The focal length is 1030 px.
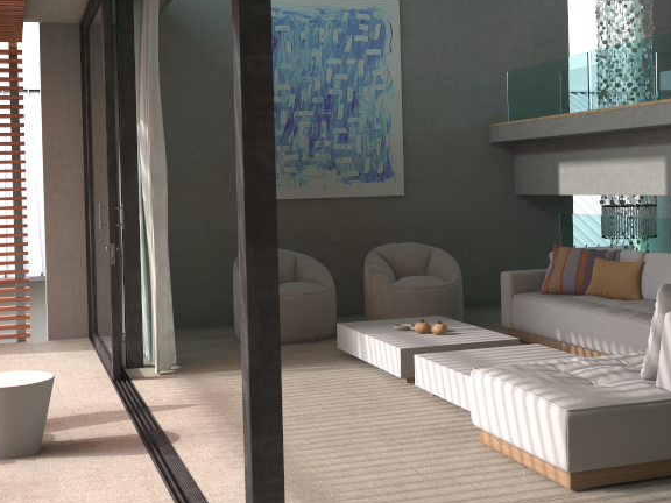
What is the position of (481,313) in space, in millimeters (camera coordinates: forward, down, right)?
(10563, 636, 1501)

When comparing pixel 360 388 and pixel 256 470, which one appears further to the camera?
pixel 360 388

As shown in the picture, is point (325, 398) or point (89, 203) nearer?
point (325, 398)

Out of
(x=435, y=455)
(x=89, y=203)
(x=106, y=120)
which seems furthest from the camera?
(x=89, y=203)

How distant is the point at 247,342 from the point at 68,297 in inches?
253

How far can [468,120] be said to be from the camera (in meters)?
10.9

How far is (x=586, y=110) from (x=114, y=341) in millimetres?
4818

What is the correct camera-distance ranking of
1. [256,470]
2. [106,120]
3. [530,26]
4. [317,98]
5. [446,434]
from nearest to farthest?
[256,470] < [446,434] < [106,120] < [317,98] < [530,26]

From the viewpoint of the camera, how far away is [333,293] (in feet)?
30.4

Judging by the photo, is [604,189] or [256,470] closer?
[256,470]

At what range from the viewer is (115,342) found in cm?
750

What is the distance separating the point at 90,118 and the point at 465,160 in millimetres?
4008

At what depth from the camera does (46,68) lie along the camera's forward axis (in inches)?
380

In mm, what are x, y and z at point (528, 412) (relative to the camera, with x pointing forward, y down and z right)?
(4753, 739, 887)

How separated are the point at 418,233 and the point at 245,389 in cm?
712

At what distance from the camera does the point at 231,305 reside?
1029cm

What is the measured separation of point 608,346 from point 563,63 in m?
3.59

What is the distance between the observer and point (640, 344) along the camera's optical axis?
690 centimetres

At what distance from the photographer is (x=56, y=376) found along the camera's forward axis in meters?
7.90

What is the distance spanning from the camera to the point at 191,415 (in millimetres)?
6327

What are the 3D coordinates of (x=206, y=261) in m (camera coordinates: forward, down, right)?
(10.19, 0.09, -1.26)

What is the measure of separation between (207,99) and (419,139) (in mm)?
2269

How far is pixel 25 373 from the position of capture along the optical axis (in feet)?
19.1
